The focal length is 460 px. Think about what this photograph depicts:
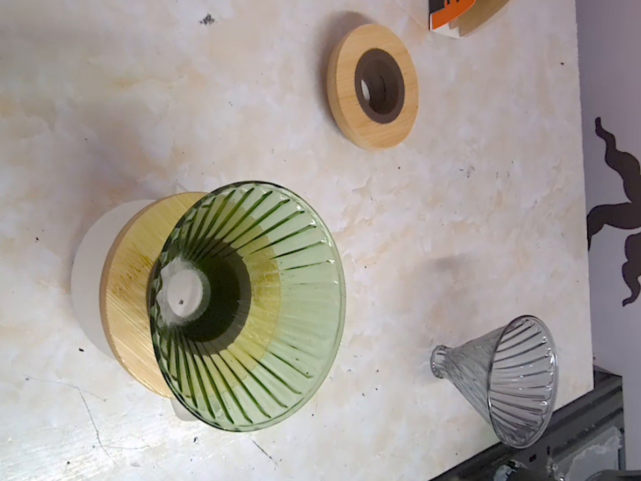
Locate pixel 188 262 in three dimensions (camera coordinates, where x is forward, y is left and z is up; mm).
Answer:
(225, 68, -10)

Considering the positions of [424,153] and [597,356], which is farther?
[597,356]

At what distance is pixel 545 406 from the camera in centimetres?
47.8

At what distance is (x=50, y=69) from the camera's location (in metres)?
0.26

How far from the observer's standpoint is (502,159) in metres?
0.60

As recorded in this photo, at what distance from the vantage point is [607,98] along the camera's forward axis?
0.77m

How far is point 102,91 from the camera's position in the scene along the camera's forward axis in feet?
0.93

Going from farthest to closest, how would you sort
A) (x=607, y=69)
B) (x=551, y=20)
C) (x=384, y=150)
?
(x=607, y=69), (x=551, y=20), (x=384, y=150)

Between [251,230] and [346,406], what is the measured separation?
264 mm

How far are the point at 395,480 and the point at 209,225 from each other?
371 millimetres

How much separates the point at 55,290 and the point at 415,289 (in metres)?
0.35

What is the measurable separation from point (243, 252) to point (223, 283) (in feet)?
0.07

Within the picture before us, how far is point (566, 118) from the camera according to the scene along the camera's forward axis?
69.5 centimetres

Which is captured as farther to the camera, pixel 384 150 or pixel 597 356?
pixel 597 356

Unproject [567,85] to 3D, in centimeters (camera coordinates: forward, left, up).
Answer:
(69.9, -31.1, 18.9)

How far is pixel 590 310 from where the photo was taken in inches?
28.90

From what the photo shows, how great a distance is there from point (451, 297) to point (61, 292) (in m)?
0.40

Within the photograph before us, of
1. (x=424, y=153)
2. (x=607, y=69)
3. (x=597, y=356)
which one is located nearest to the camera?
(x=424, y=153)

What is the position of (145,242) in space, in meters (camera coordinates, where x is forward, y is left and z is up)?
(0.204, 0.083, -0.001)

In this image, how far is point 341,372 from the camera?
0.42 metres

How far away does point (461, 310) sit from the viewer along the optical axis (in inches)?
21.31

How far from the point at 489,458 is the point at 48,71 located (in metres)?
0.57

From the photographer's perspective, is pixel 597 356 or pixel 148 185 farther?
pixel 597 356
